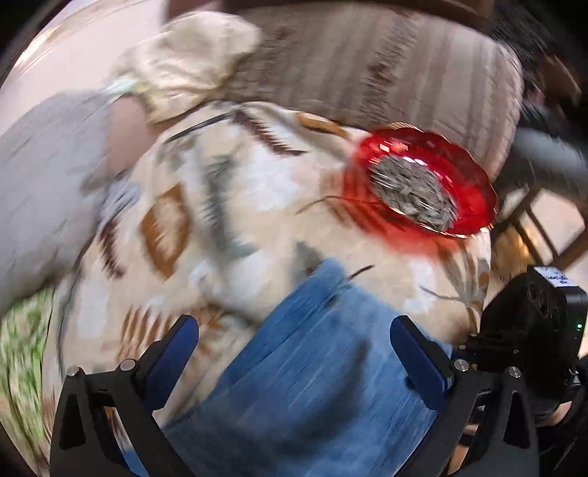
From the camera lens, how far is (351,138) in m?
0.30

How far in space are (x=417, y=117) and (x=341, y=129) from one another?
13.5 cm

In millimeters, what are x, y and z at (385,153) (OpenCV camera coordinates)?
(137, -147, 293)

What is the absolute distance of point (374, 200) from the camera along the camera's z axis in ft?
0.88

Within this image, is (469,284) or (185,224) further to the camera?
(185,224)

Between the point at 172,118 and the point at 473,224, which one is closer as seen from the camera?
the point at 473,224

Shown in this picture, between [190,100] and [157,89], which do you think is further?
[190,100]

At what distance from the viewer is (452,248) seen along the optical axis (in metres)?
0.23

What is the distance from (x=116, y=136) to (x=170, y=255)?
0.37m

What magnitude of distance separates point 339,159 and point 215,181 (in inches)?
7.23

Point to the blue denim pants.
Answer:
(312, 385)

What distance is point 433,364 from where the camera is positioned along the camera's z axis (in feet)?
0.21

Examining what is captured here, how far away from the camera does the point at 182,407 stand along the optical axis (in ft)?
0.54

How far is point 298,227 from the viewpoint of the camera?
265 mm

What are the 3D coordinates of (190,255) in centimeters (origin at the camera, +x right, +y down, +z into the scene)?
(-12.4, 0.3, 25.5)

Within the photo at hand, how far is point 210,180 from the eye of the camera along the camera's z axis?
0.31 meters

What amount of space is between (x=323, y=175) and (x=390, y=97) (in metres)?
0.20

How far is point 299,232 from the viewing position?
261mm
